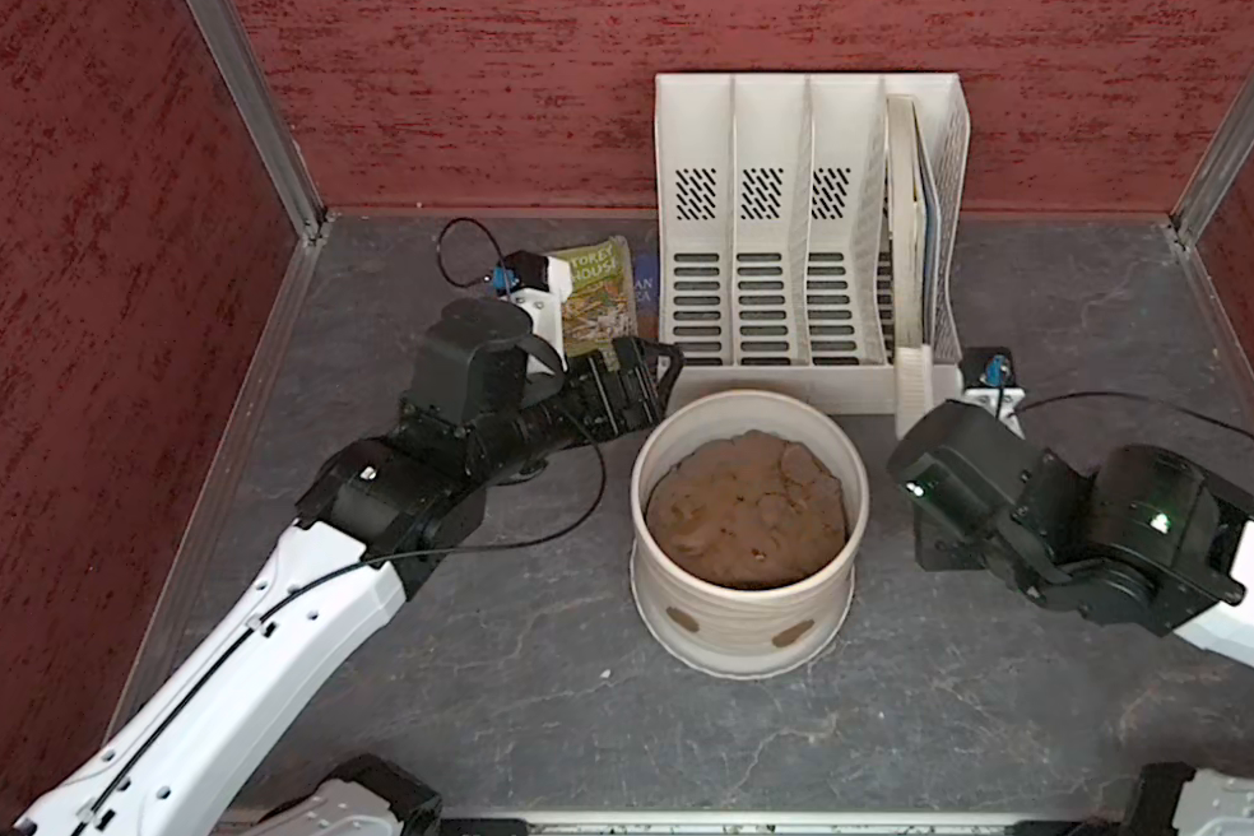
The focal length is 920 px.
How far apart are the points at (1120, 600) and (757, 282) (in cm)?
75.4
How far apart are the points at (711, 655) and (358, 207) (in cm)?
78.2
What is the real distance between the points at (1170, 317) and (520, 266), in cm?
86.1
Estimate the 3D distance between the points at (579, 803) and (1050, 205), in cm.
93.8
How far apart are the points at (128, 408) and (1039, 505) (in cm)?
83.6
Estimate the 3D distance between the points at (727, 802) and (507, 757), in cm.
19.6
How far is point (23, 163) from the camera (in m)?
0.755
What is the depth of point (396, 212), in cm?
125.4
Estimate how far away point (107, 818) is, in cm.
40.2
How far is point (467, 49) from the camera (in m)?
1.070
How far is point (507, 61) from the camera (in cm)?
109.3
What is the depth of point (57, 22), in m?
0.796
